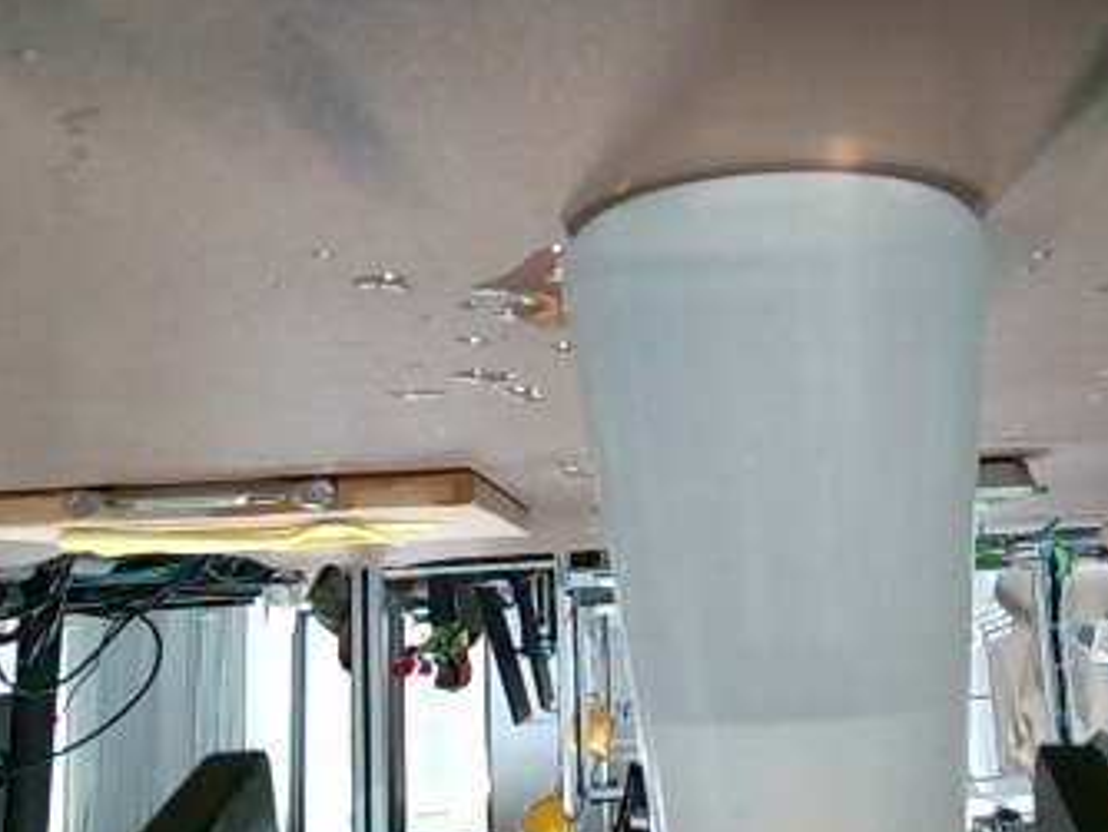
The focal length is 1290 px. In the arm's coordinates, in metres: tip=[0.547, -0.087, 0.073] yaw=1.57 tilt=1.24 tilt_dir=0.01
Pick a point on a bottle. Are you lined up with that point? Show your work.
Bottle: pixel (771, 485)
Spot straight below the gripper: (639, 155)
Gap right in the picture ≈ 0.016 m
Gap up in the picture ≈ -0.012 m
Picture right, in the arm's axes = (cos(yaw), sin(yaw)) = (cos(1.57), sin(1.57)) = (0.001, 1.000)
Picture up, in the arm's axes = (-sin(yaw), cos(yaw)) = (-1.000, 0.001)
Move = gap right × picture right + gap up × picture up = 0.016 × (0.001, 1.000) + (-0.012) × (-1.000, 0.001) = (0.012, 0.016) m
New position = tip + move = (0.547, -0.087) + (0.012, 0.016) = (0.559, -0.071) m
Distance to move = √(0.012² + 0.016²) = 0.02000 m
Lined up (within 0.02 m)? 0.02000 ≥ 0.02, so no
